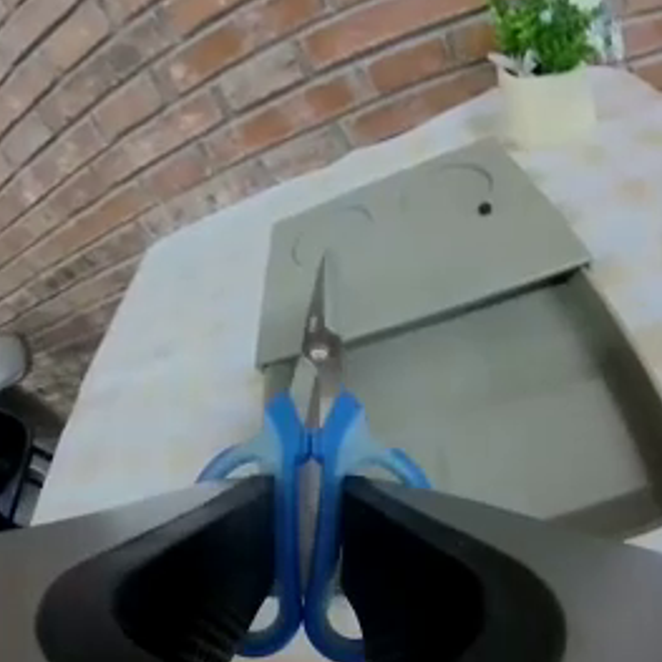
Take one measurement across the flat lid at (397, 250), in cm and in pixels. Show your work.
Real span ≈ 23.6 cm
Edges: (262, 295), (547, 201)
Span in the image = √((547 − 262)² + (295 − 201)²) = 300 px
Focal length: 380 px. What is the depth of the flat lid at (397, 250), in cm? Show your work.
Depth = focal length × real span / span in the image = 380 × 23.6 / 300 = 29.9 cm
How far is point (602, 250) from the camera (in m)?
0.257
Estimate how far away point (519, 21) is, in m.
0.307
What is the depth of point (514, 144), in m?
0.386
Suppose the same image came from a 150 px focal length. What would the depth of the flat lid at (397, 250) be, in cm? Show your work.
Depth = focal length × real span / span in the image = 150 × 23.6 / 300 = 11.8 cm
